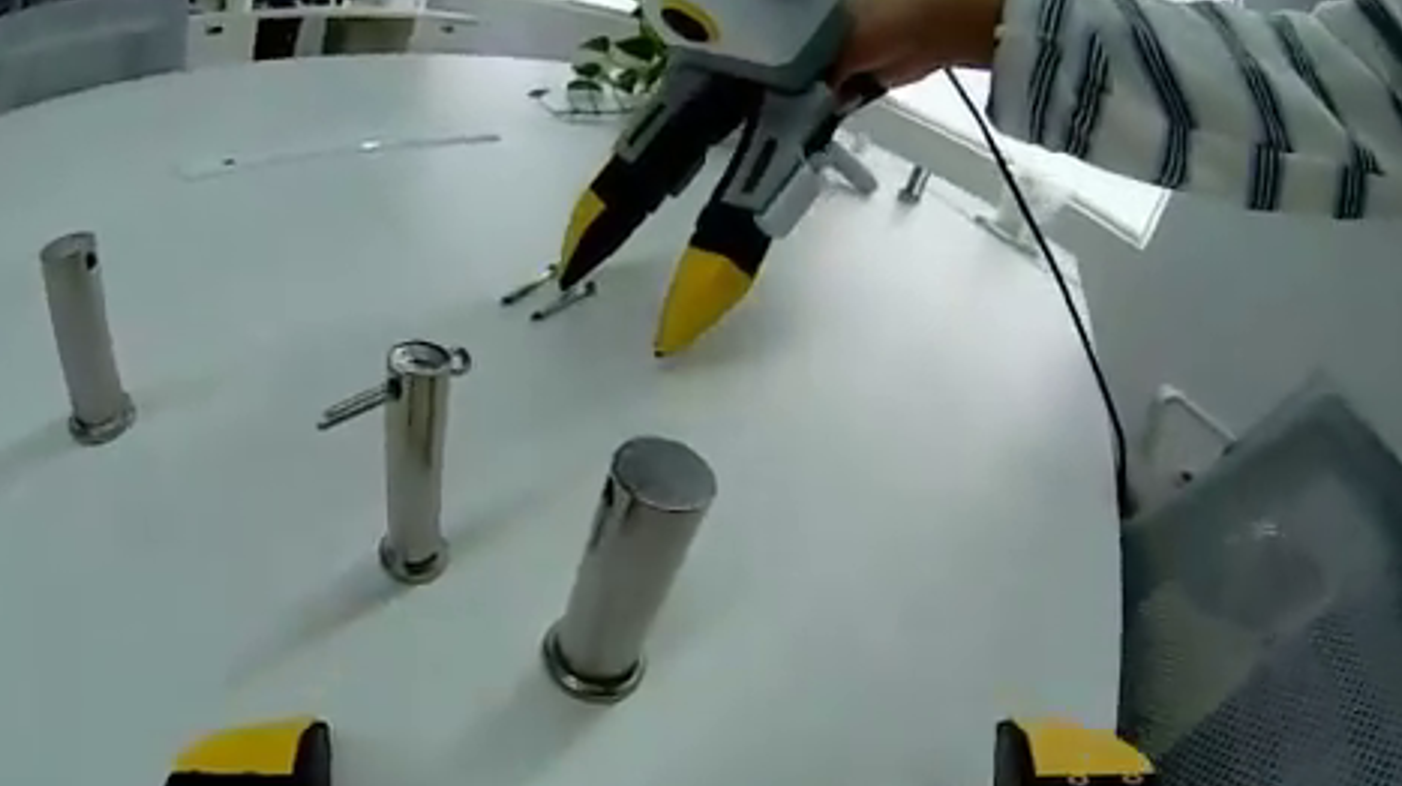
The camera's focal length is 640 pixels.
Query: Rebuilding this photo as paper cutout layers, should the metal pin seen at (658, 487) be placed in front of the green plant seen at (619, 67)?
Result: yes
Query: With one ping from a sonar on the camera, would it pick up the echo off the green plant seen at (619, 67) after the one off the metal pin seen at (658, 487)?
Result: yes
